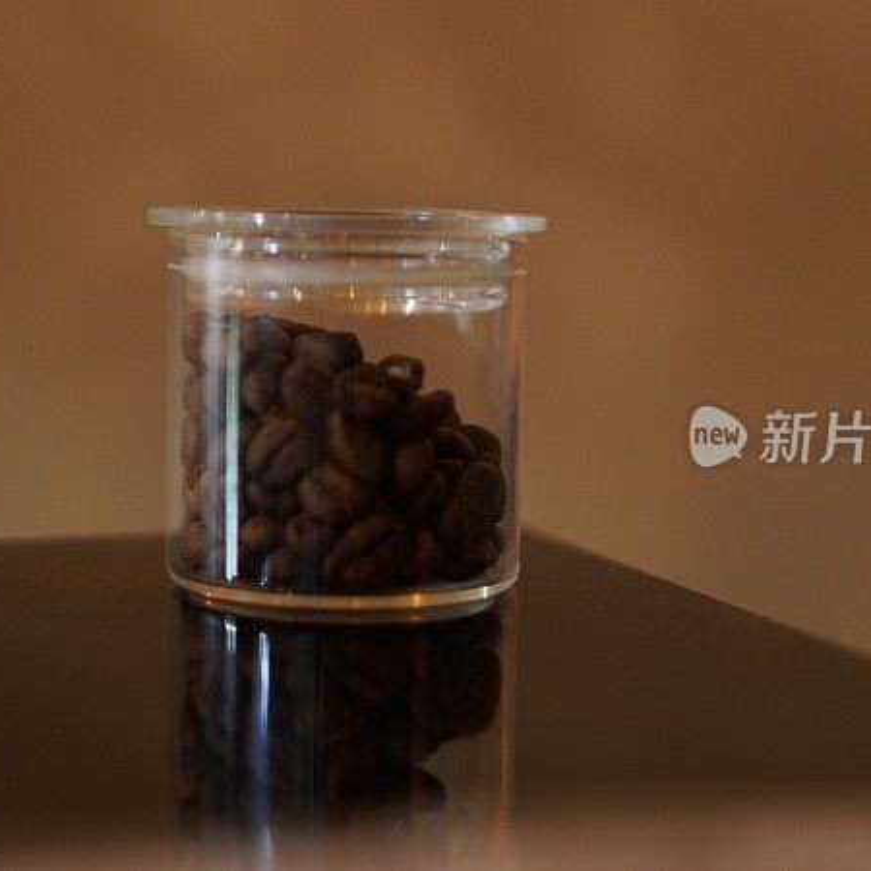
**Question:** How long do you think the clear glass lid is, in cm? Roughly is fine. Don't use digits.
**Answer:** six centimetres

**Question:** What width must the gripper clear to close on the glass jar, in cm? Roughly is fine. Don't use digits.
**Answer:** six centimetres

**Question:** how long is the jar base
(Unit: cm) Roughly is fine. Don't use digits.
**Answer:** five centimetres

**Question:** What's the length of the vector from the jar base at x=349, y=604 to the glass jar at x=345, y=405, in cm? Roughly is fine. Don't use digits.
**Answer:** three centimetres

